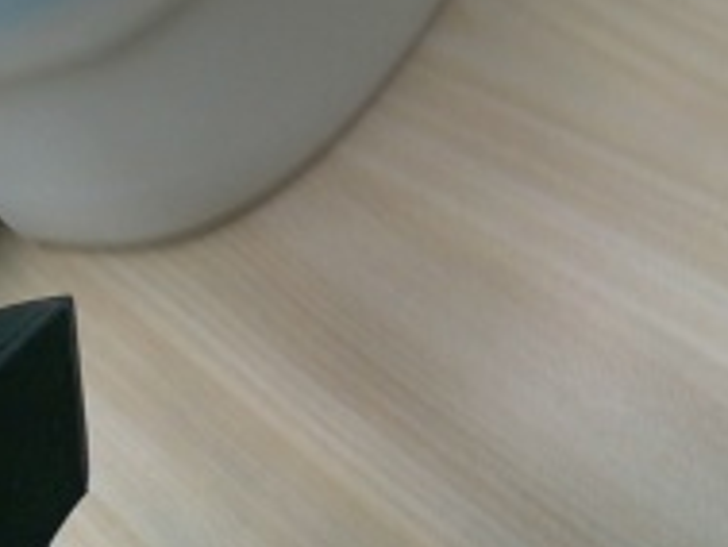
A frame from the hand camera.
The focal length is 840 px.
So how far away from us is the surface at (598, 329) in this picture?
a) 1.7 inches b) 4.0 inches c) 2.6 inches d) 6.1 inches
d
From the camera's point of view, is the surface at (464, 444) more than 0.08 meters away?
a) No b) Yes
b
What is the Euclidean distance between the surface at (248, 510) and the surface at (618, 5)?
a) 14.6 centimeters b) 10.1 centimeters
a
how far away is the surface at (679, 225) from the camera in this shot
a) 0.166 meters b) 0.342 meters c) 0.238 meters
a
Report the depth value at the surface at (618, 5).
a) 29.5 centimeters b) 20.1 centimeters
b
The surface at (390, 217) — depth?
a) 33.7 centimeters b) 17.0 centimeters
b
